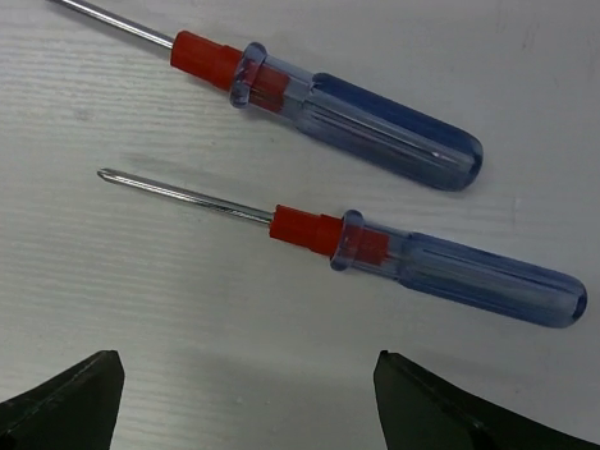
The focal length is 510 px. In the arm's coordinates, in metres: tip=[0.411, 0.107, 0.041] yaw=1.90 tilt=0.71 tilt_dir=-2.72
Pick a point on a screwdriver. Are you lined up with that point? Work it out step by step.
Screwdriver: at (521, 290)
Where the gripper would land if lowered vertically: (254, 334)
Gap right in the image ≈ 0.086 m
Gap up in the image ≈ 0.018 m
Image right, in the arm's axes = (cos(yaw), sin(yaw)) = (cos(1.90), sin(1.90)) = (-0.323, 0.946)
Image up, in the arm's axes = (-sin(yaw), cos(yaw)) = (-0.946, -0.323)
Move = gap right × image right + gap up × image up = 0.086 × (-0.323, 0.946) + 0.018 × (-0.946, -0.323) = (-0.045, 0.076) m
Target = tip + move = (0.411, 0.107) + (-0.045, 0.076) = (0.366, 0.183) m
Distance to move = √((-0.045)² + 0.076²) = 0.088 m
Lined up (within 0.02 m)? 0.088 ≥ 0.02, so no
